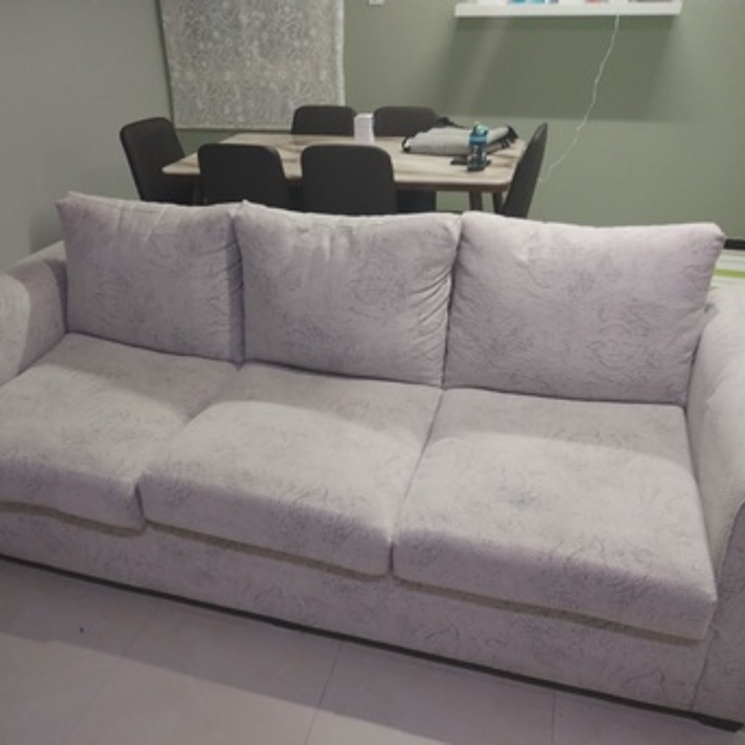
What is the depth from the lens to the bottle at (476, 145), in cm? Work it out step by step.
Edge pixels: (477, 124), (477, 171)
Real size parallel to the image plane ≈ 24.2 cm
Apparent size = 171 - 124 = 47 px
Focal length ≈ 750 px
Distance from the camera = focal length · real size / apparent size = 750 · 24.2 / 47 = 386.2 cm
